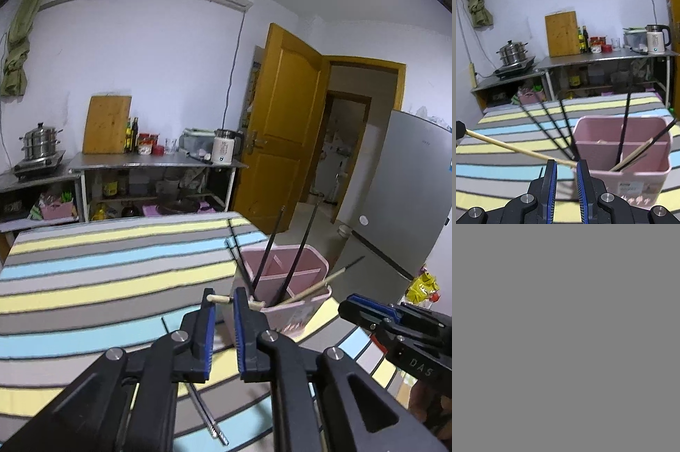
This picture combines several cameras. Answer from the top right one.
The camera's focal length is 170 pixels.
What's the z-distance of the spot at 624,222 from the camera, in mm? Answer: about 56 mm
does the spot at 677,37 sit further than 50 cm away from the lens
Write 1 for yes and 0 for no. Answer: 1
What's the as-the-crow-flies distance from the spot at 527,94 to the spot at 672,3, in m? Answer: about 1.454 m
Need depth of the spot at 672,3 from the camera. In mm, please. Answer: about 984 mm
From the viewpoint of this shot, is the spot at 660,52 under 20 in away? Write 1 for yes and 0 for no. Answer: 0
